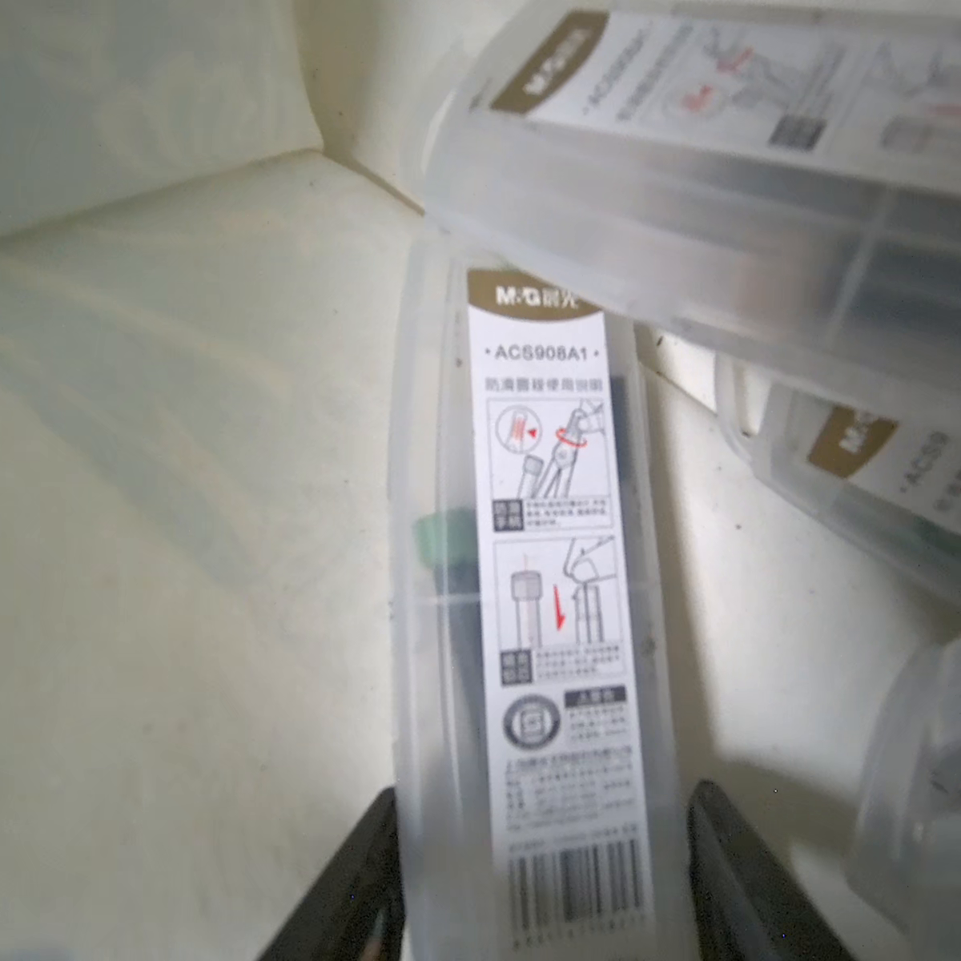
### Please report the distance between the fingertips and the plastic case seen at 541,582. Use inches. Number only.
1.4

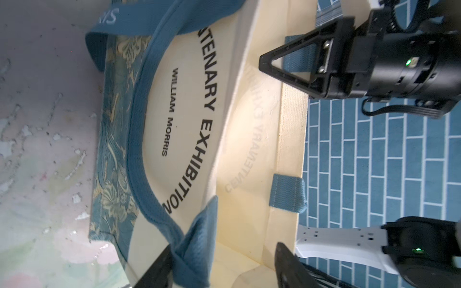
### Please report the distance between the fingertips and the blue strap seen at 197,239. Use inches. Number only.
1.0

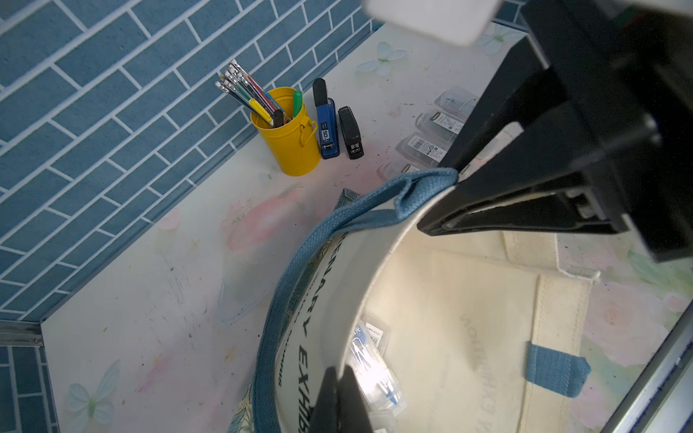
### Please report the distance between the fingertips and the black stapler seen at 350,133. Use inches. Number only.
16.4

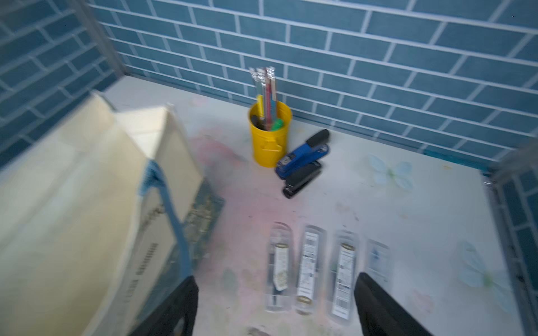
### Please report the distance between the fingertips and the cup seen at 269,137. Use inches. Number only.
12.8

